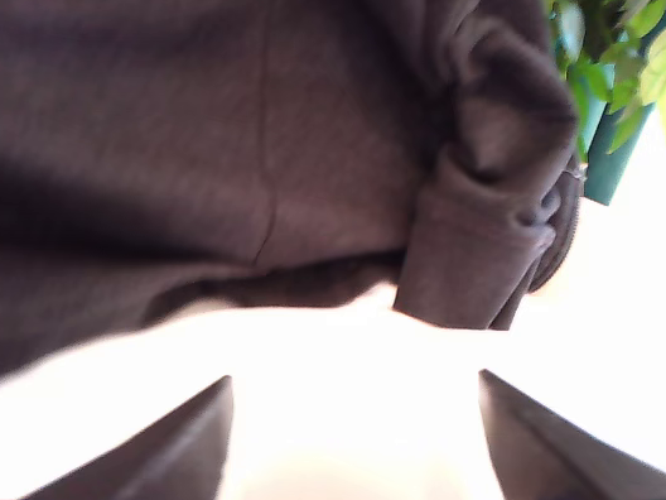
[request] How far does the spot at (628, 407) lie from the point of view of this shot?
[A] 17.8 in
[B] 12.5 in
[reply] [B]
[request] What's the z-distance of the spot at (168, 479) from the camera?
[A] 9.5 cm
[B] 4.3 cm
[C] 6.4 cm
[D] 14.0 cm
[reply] [A]
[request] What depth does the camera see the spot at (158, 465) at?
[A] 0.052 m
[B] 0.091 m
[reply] [B]
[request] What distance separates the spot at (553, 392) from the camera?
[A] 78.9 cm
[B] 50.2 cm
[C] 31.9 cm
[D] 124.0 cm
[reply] [C]
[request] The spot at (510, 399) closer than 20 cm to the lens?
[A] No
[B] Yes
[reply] [B]
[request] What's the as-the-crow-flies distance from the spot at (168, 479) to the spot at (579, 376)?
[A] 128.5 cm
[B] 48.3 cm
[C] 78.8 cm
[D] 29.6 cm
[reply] [D]
